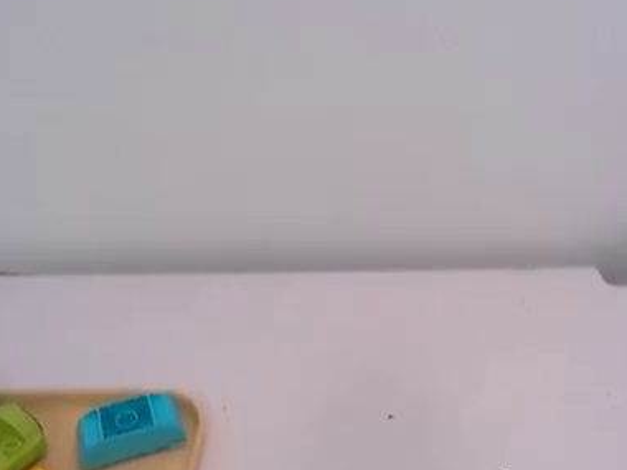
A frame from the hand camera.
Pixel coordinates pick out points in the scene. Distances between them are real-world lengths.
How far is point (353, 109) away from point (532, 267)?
around 209 millimetres
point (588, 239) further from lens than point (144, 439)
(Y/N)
Y
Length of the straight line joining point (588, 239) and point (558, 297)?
around 84 millimetres
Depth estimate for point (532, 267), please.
around 560 millimetres
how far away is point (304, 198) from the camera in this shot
around 563 millimetres
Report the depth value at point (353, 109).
around 525 millimetres
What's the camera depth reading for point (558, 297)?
around 517 millimetres
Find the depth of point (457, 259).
around 586 millimetres
